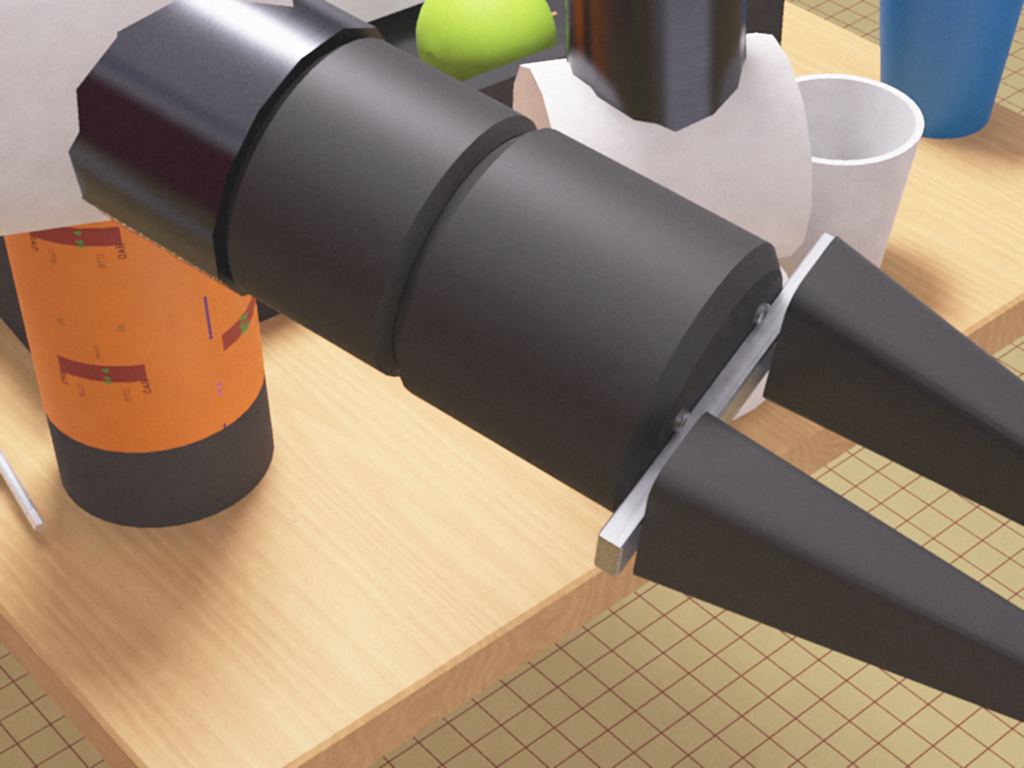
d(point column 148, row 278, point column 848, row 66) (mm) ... 475
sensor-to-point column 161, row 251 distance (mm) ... 669
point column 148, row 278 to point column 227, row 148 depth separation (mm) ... 262
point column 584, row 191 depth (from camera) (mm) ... 398
